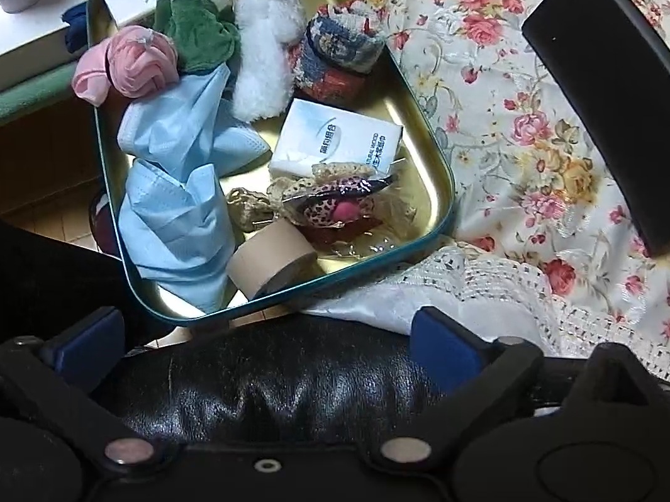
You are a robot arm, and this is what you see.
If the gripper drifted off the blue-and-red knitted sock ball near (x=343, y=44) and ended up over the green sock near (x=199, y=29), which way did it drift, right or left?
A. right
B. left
B. left
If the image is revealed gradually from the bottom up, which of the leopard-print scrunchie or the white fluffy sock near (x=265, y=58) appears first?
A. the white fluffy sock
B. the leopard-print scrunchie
B. the leopard-print scrunchie
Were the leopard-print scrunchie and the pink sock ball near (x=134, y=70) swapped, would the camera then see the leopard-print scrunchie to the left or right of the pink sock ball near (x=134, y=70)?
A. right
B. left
B. left
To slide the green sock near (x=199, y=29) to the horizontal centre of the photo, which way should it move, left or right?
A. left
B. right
B. right
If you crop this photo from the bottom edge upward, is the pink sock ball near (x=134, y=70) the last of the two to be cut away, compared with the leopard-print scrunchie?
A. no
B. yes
B. yes
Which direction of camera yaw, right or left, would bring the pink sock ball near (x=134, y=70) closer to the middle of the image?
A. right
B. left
B. left
